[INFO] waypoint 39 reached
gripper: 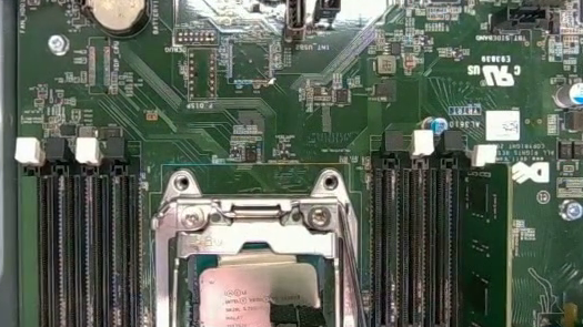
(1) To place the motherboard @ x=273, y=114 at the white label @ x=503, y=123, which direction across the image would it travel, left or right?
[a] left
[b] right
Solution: [b]
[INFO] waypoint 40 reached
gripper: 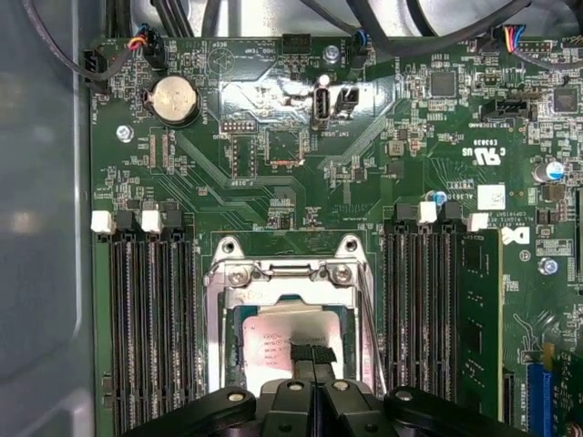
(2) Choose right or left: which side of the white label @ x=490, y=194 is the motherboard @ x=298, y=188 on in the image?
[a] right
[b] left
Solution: [b]
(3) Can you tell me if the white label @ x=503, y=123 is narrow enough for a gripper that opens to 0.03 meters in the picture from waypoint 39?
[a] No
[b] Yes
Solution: [b]
